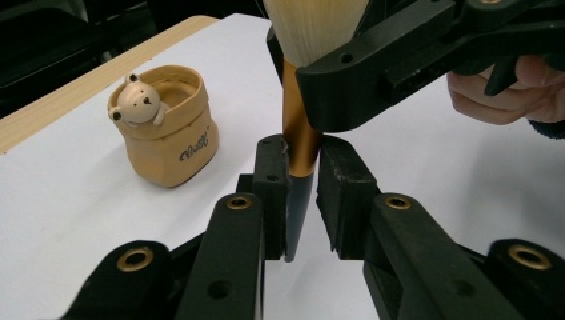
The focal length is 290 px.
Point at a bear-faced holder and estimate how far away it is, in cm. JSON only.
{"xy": [165, 126], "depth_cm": 21.7}
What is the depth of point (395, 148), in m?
0.290
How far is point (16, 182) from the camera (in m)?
0.271
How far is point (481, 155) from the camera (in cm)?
28.1
